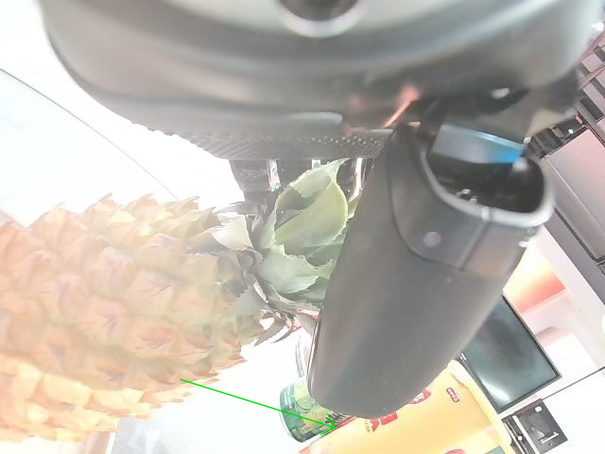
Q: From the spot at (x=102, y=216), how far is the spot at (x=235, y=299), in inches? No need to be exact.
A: 2 inches
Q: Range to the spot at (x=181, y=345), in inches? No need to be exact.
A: 4 inches
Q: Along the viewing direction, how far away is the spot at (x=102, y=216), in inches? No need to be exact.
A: 4 inches
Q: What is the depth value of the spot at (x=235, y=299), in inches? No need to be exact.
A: 4 inches
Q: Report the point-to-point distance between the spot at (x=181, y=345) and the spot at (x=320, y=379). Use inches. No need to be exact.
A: 2 inches
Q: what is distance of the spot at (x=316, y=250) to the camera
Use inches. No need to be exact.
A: 4 inches
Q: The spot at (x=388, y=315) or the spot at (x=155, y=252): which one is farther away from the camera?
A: The spot at (x=155, y=252)
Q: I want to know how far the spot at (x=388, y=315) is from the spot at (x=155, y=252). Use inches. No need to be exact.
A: 3 inches
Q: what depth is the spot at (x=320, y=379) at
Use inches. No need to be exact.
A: 3 inches
